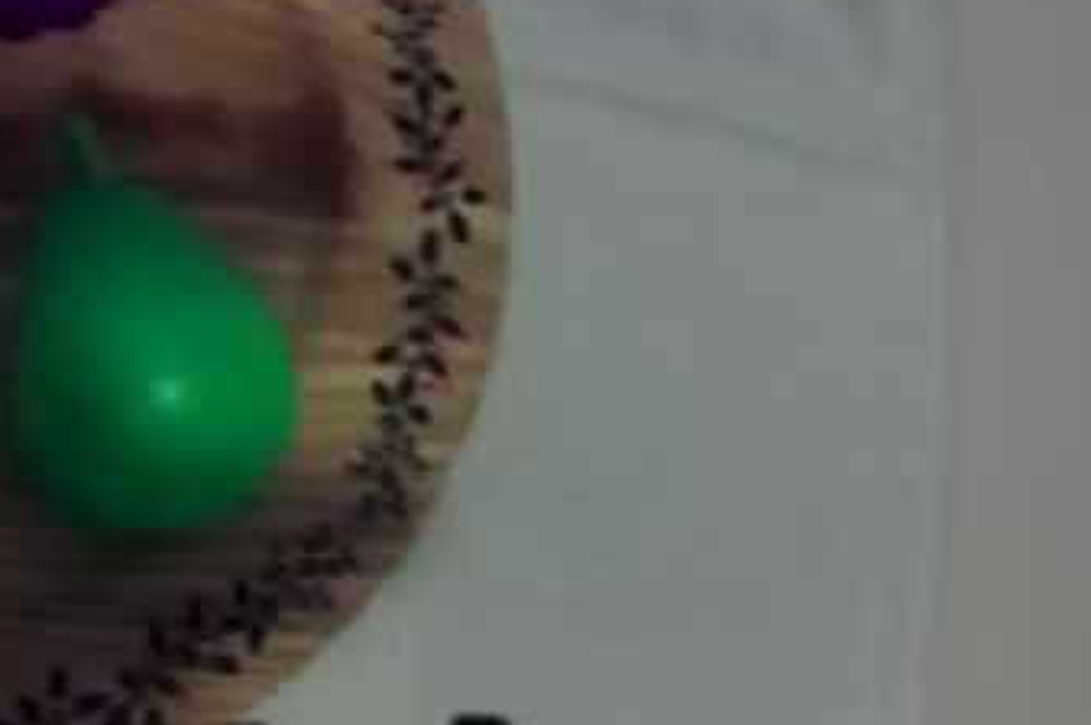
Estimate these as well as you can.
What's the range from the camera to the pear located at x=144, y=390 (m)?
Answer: 0.24 metres.
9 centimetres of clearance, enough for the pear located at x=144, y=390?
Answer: Yes.
